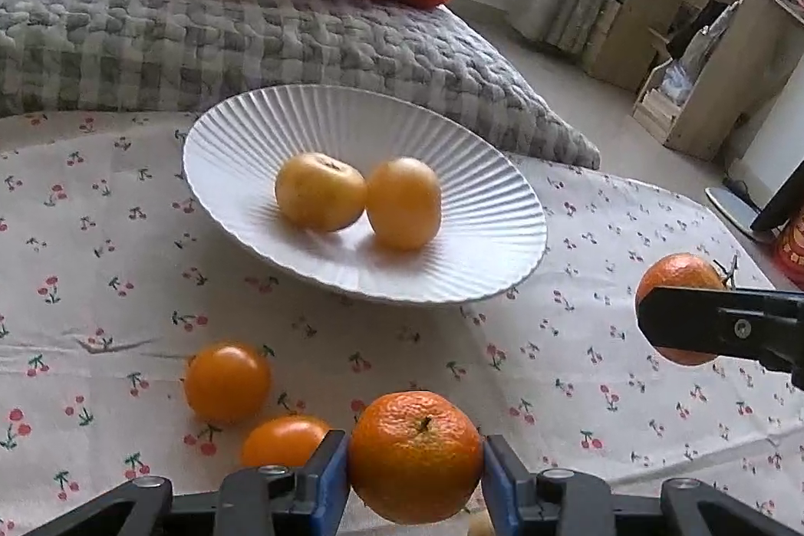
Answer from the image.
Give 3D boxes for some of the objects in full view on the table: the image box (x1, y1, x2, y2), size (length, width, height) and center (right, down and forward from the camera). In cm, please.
1. orange tomato: [184, 342, 271, 425]; [3.3, 2.7, 2.6]; [-7.3, 4.9, 22.3] cm

